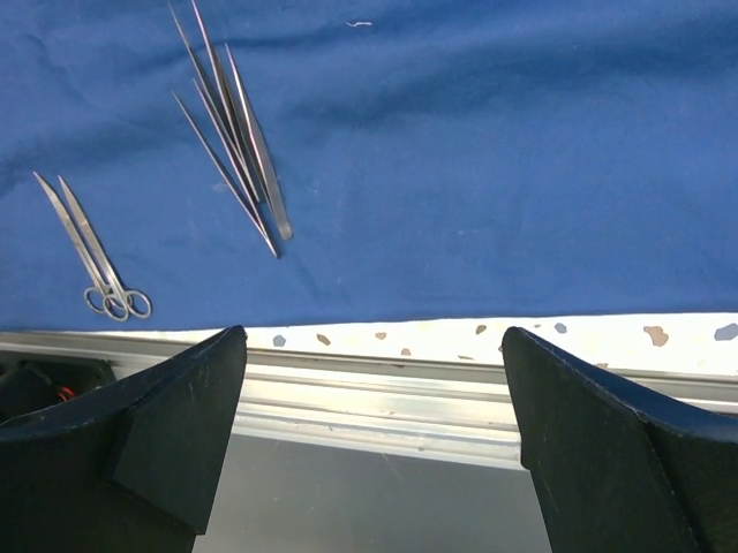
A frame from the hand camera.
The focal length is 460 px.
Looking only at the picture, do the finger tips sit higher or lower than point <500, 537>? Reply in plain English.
The finger tips are higher in the picture.

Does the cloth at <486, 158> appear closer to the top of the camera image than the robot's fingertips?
Yes.

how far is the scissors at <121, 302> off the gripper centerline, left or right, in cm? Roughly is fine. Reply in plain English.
The lateral shift required before the jaws line up with the scissors at <121, 302> is 23 centimetres left.

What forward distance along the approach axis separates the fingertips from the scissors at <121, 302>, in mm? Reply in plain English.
The scissors at <121, 302> lies ahead of the gripper tips, along the gripper axis, by 169 millimetres.

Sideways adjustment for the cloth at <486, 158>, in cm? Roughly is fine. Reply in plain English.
The TCP must translate sideways to align with the cloth at <486, 158>, by 7 centimetres right.

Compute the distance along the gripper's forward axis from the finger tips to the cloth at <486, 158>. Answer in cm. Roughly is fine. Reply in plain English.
Along the gripper's pointing direction, the cloth at <486, 158> lies ahead of the fingertips by 15 centimetres.

